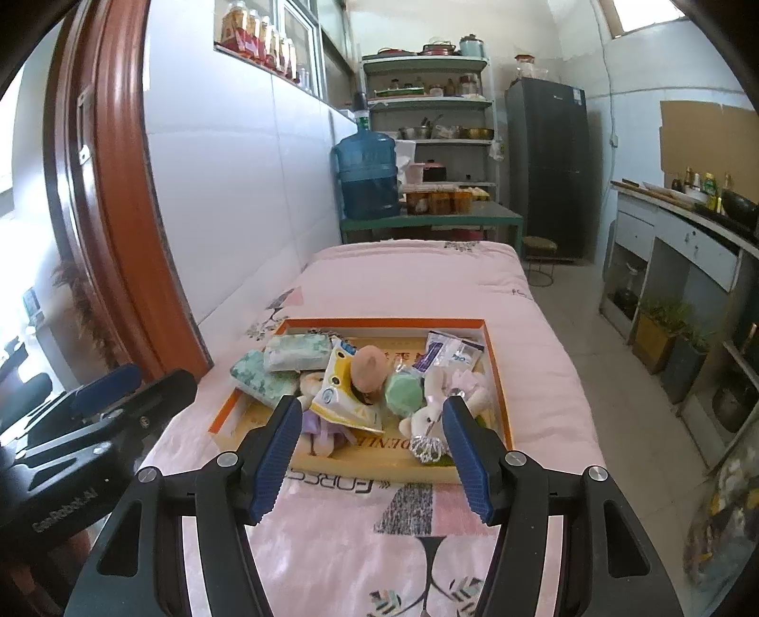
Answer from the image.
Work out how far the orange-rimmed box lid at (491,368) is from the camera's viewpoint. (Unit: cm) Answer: roughly 32 cm
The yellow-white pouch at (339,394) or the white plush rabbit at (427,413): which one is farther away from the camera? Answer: the yellow-white pouch
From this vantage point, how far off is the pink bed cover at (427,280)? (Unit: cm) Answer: roughly 60 cm
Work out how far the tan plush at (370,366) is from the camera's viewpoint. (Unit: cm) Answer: roughly 29 cm
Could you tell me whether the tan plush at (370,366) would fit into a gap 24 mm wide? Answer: no
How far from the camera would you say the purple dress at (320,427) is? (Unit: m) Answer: roughly 0.27 m
